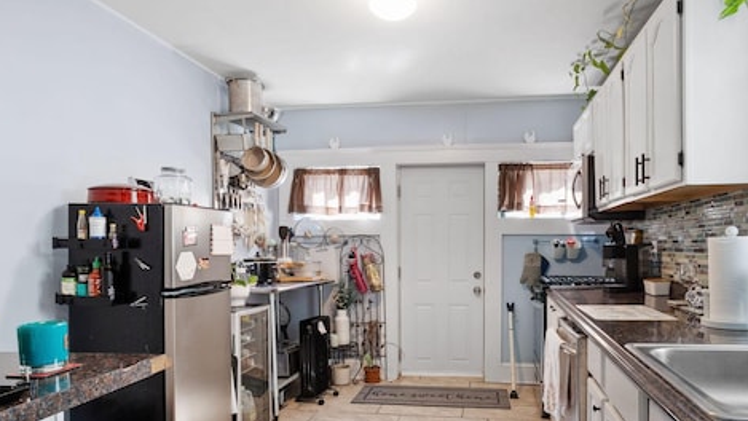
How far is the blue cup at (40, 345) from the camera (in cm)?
120.0
